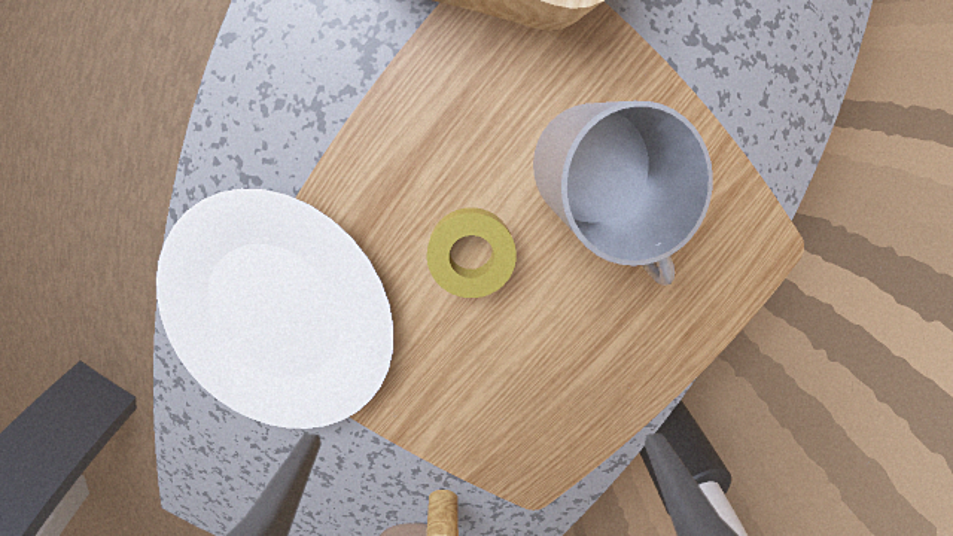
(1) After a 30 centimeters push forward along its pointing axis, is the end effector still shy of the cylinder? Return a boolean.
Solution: False
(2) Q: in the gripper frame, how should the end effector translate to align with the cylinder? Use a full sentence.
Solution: The horizontal and vertical correction to target the cylinder is 3.8 centimeters left and 28.2 centimeters down.
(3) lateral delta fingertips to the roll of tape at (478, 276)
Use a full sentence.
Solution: To be in line with the roll of tape, the fingertips should slide 0.3 centimeters left.
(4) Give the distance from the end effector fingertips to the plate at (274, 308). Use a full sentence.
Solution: The straight-line distance between the gripper tips and the plate is 27.5 centimeters.
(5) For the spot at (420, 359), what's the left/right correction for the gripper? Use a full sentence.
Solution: Relative to the jaws, the side-to-side position of the spot at (420, 359) is 5.1 centimeters left.
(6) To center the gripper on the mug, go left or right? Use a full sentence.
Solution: The lateral correction needed for the mug is to the right.
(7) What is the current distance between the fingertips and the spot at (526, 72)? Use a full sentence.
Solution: The spot at (526, 72) is located 25.1 centimeters from the end effector's fingertips.
